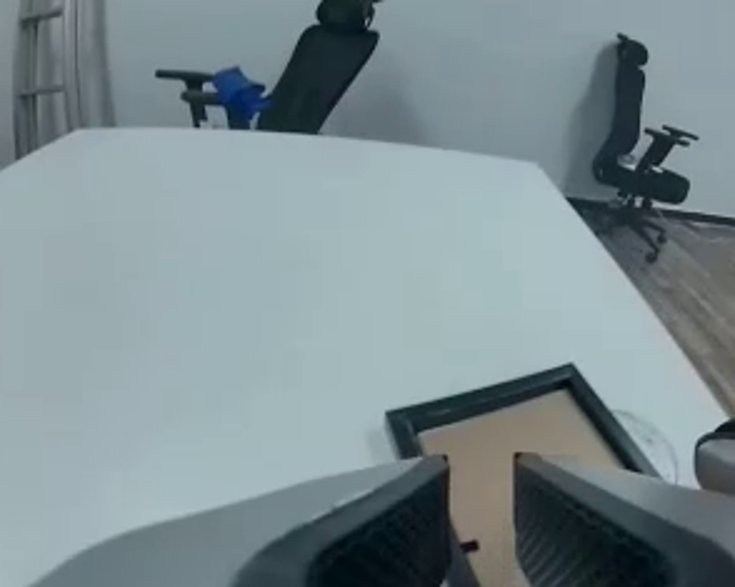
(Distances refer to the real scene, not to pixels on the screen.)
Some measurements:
For the log: distance between the point at (406, 153) and the point at (238, 488)? 0.483 m
depth of the point at (548, 46) 1.710 m
How far is the point at (148, 281) to the point at (548, 46)? 2.296 m
i need the depth for the point at (238, 488) 0.175 m
Give me the depth of the point at (493, 41). 1.733 m
Does the point at (673, 98) lie farther from the camera than the point at (406, 153)? yes
Which of the two, the point at (566, 208) or the point at (148, 281), is further from the camera? the point at (566, 208)
